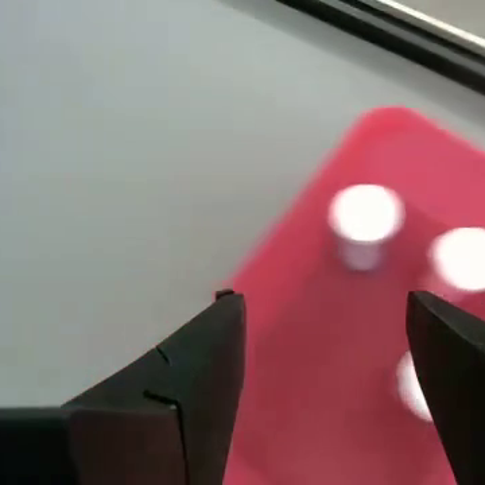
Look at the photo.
[request] If the picture stays fixed, which way must the frame move to put the white cap at column 469, row 255 in the centre, left or right?
A: left B: right
[reply] B
[request] Swinging the camera right or left: which one points it more away from the white cap at column 469, row 255?
A: right B: left
[reply] B
